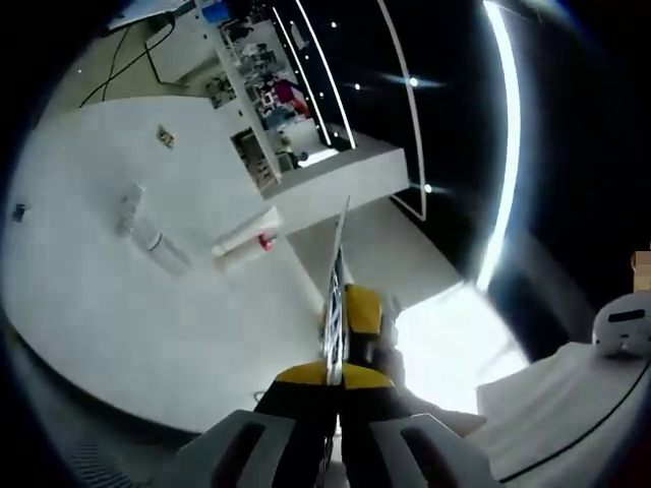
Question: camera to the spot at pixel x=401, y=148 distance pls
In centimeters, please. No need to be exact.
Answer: Depth: 262 cm.

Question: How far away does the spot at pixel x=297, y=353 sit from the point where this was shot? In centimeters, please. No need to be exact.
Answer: Approximately 71 cm.

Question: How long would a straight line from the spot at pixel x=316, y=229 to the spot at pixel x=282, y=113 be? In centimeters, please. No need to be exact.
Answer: I'd say 248 cm.

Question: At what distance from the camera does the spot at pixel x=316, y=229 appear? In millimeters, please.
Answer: About 3827 mm.

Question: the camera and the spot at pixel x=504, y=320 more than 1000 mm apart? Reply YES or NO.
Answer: YES

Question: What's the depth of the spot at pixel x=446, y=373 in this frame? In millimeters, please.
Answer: The depth is 1950 mm.

